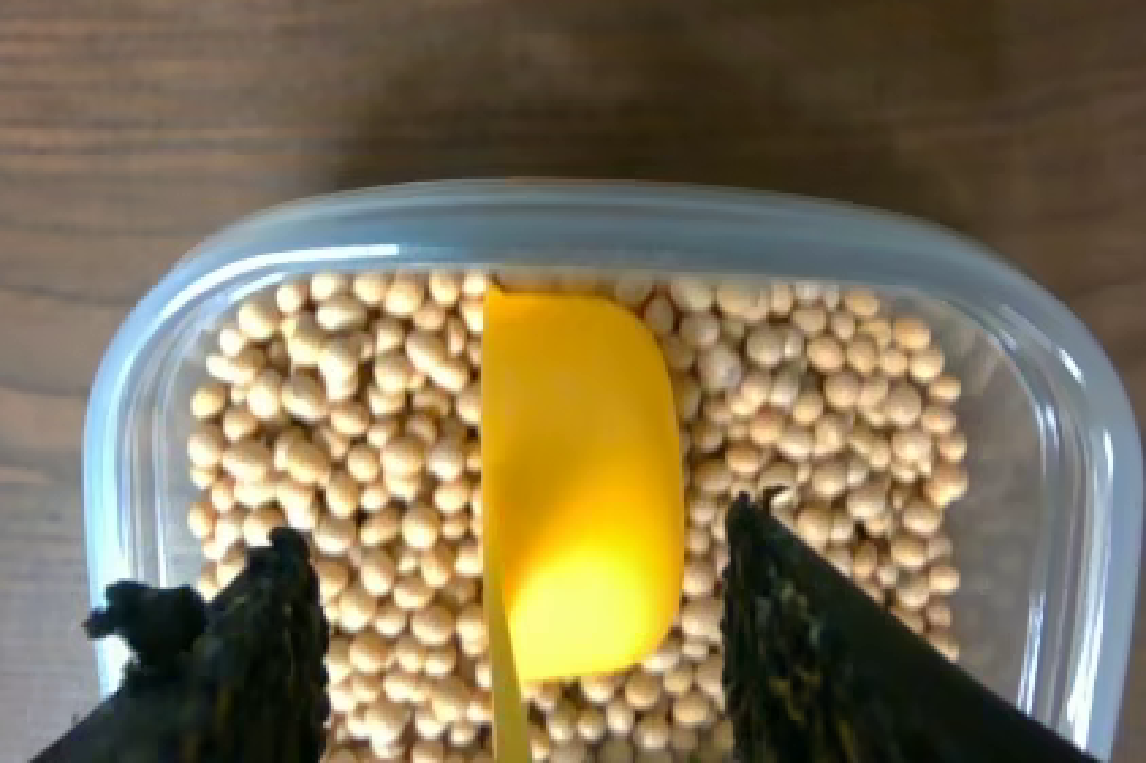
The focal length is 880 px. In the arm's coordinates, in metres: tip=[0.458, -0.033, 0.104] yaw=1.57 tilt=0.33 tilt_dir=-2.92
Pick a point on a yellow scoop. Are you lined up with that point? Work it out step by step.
Yellow scoop: at (579, 433)
Going straight down, the gripper lands at: (512, 514)
Offset right in the picture ≈ 0.010 m
Offset up in the picture ≈ 0.011 m
Picture right, in the arm's axes = (cos(yaw), sin(yaw)) = (cos(1.57), sin(1.57)) = (0.001, 1.000)
Picture up, in the arm's axes = (-sin(yaw), cos(yaw)) = (-1.000, 0.001)
Move = offset right · picture right + offset up · picture up = 0.010 · (0.001, 1.000) + 0.011 · (-1.000, 0.001) = (-0.011, 0.010) m
Goal = tip + move = (0.458, -0.033) + (-0.011, 0.010) = (0.447, -0.023) m
Length of the move = √((-0.011)² + 0.010²) = 0.015 m
Lined up (within 0.02 m)? 0.015 < 0.02, so yes
